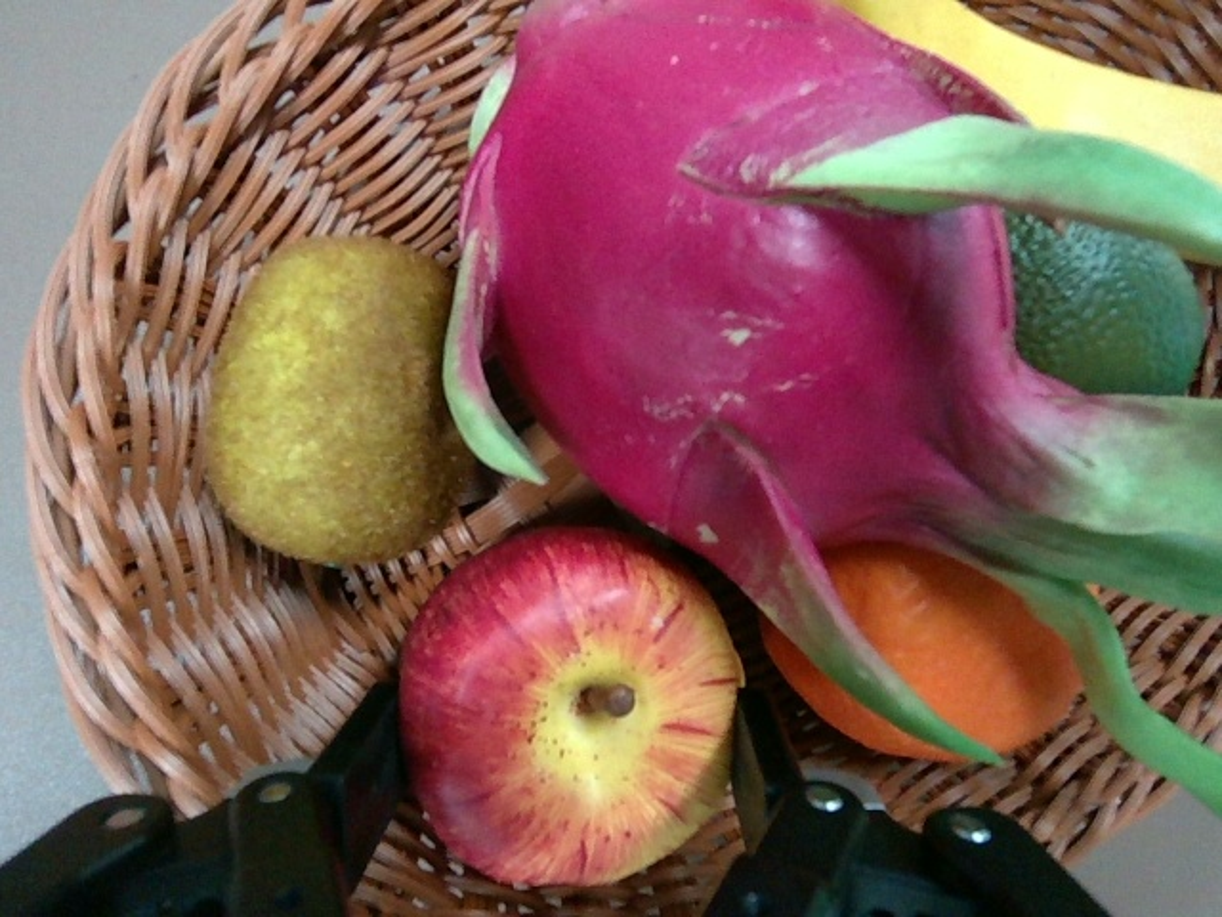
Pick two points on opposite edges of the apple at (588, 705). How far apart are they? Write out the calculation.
Physical span: about 6.3 cm
Edges: (401, 705), (734, 705)
Apparent span = 734 - 401 = 333 px
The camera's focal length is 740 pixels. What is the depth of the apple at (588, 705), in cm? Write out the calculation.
Distance = focal length * physical span / apparent span = 740 * 6.3 / 333 = 14.0 cm
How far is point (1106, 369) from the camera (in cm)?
16.3
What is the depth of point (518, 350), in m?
0.131
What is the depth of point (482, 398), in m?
0.123
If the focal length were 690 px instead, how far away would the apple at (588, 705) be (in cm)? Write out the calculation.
Distance = focal length * physical span / apparent span = 690 * 6.3 / 333 = 13.1 cm
